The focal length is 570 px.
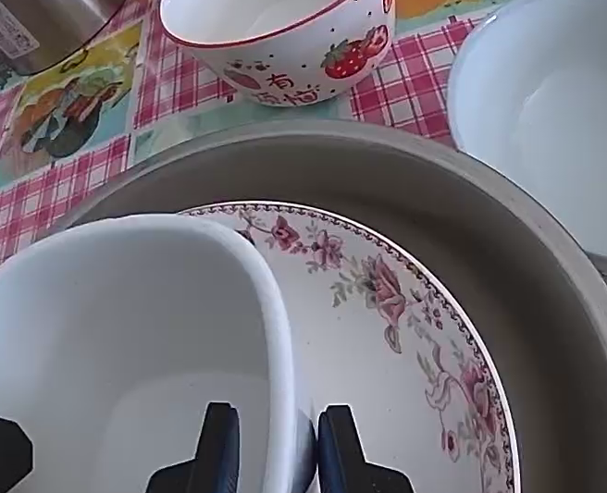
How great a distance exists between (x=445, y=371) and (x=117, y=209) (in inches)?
5.12

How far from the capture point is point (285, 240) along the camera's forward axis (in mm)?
174

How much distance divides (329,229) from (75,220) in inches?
3.95

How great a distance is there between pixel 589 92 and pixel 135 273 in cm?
16.5

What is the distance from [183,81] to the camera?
1.027 ft

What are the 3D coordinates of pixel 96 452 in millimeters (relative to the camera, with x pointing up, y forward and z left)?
(-62, 154, 62)

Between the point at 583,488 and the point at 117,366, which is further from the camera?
the point at 117,366

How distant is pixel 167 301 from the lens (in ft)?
0.48

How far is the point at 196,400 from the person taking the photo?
0.507 feet

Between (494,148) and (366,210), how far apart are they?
0.157 ft

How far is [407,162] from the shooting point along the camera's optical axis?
0.17 m

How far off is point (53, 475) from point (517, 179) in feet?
0.56

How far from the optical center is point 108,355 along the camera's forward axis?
0.16 metres

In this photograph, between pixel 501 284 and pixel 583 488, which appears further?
pixel 501 284

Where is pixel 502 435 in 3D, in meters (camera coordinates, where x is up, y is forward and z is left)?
(-0.041, 0.116, -0.045)

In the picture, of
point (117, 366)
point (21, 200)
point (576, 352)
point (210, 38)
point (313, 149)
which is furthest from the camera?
point (21, 200)

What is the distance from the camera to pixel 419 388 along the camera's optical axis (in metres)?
0.15

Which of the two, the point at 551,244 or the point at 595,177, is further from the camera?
the point at 595,177

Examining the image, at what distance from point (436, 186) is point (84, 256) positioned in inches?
3.88

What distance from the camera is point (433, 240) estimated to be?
0.514 ft

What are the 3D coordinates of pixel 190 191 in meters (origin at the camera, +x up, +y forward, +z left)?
(0.020, 0.198, 0.040)

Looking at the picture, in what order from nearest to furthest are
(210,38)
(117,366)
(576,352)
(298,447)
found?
(298,447)
(576,352)
(117,366)
(210,38)

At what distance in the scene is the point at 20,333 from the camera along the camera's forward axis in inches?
5.78
